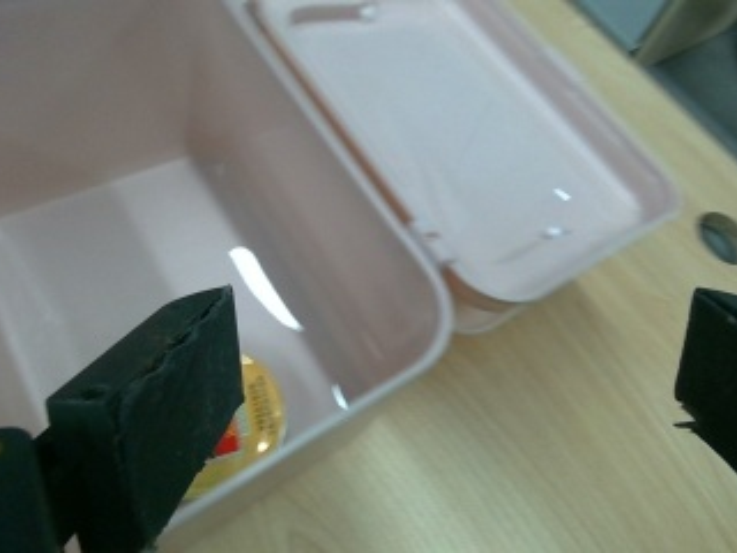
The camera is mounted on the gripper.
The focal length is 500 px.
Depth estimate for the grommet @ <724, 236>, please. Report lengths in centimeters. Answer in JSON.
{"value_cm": 37.9}
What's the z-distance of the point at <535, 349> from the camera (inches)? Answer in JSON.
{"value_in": 12.1}
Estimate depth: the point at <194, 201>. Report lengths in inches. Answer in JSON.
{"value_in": 12.6}
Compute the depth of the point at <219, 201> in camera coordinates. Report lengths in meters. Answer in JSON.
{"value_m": 0.322}
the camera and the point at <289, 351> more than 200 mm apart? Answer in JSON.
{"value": true}
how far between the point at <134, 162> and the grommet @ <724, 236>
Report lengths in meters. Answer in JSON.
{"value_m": 0.435}
